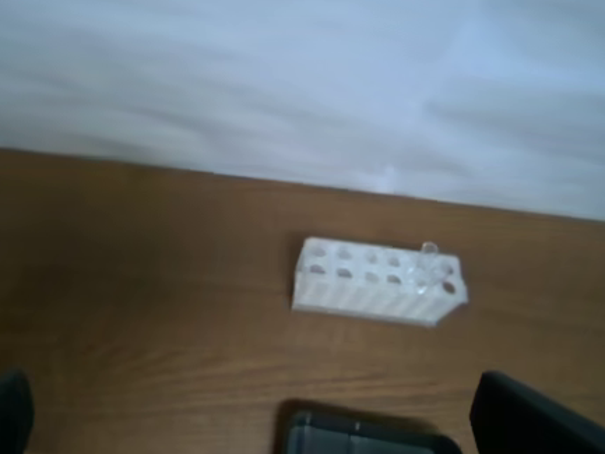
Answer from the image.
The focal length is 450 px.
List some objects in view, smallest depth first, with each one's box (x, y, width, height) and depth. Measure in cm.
- white tube rack: [292, 237, 176, 90]; 49.7 cm
- clear plastic tube: [412, 242, 35, 53]; 50.3 cm

